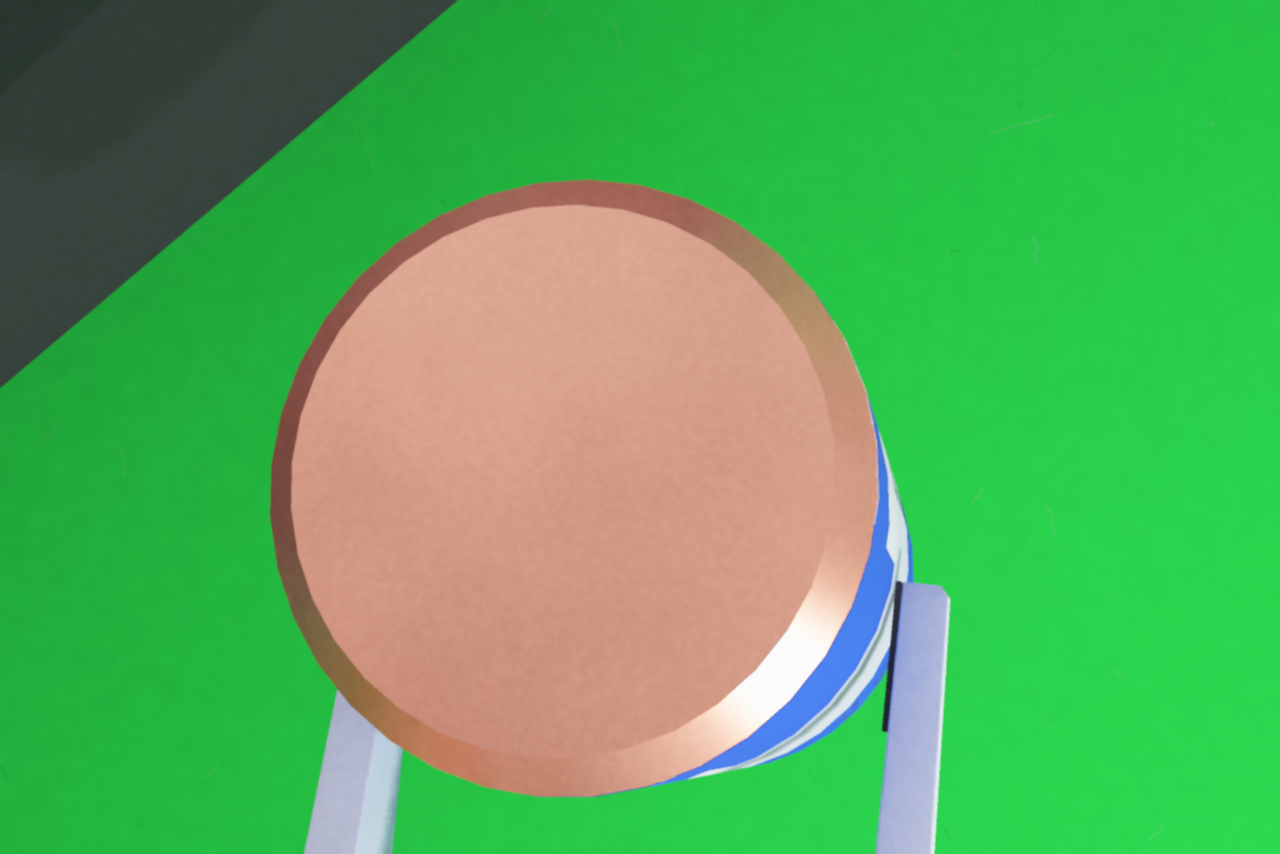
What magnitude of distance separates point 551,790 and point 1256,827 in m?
0.343

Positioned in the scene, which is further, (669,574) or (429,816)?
(429,816)

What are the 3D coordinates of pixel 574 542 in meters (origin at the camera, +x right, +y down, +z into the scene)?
(-0.007, 0.012, 0.182)

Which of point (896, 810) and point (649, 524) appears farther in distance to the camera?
point (896, 810)

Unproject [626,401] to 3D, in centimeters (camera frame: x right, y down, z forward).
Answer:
(-0.1, -0.3, 18.3)

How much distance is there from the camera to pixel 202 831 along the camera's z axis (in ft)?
1.538

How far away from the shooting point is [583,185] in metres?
0.191

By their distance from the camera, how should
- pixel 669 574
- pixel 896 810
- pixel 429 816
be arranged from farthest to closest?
pixel 429 816
pixel 896 810
pixel 669 574

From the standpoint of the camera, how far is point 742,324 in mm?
182

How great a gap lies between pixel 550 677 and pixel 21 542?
1.098 feet

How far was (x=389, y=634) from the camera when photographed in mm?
184

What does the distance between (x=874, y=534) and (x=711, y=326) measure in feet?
0.090

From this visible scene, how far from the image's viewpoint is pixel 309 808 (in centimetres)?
46.9

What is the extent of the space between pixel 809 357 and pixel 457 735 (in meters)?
0.053

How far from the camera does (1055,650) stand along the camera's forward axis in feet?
1.554

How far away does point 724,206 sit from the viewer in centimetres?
48.4

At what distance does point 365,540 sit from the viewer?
0.610ft

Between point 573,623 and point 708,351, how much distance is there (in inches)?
1.23

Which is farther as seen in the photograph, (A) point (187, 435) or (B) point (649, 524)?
(A) point (187, 435)

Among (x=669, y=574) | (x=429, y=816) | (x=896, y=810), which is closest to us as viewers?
(x=669, y=574)

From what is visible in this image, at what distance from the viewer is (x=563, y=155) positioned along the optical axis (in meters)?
0.485

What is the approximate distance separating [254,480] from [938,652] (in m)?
0.286

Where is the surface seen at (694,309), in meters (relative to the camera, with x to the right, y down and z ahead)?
(0.006, -0.012, 0.184)
